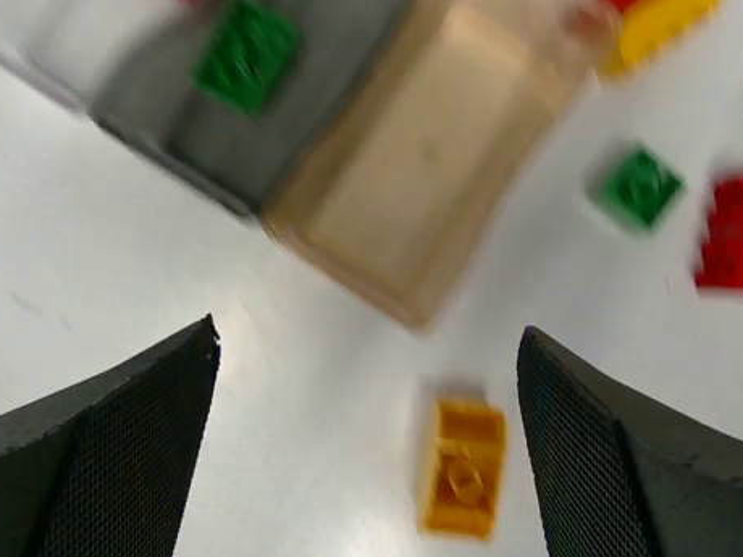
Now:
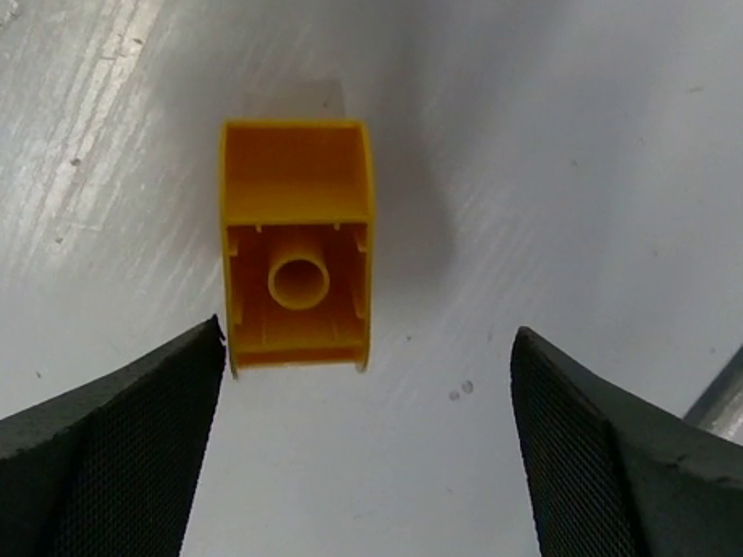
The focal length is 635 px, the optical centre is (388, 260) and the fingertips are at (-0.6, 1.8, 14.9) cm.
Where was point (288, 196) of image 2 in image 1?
[466, 441]
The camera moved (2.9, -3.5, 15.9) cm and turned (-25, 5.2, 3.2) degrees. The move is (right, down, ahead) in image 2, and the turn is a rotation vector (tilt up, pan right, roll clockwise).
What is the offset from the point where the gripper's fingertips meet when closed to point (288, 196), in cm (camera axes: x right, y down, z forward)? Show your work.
Match in image 1: (466, 441)
Lens distortion: small
With the camera's turn undone = (466, 441) rotated by (25, -5.2, -3.2) degrees = (408, 155)
Parallax in x = 408 - 288 = 120 px
Pixels from centre = 408 - 388 = 20 px
Depth = (focal length * move right - pixels from centre * move ahead) / parallax = (635 * 2.9 - 20 * 15.9) / 120 = (1841.5 - 318) / 120 = 1523.5 / 120 = 12.7 cm
Right of the camera = (x - centre x) * depth / focal length = (288 - 388) * 12.7 / 635 = -2.0 cm
Down from the camera = (y - centre y) * depth / focal length = (196 - 260) * 12.7 / 635 = -1.3 cm
From the fingertips = (right, down, depth) - fingertips = (-2.0, -1.3, 12.7) - (-0.6, 1.8, 14.9) = (-1.4, -3.1, -2.2) cm
Between the fingers? no
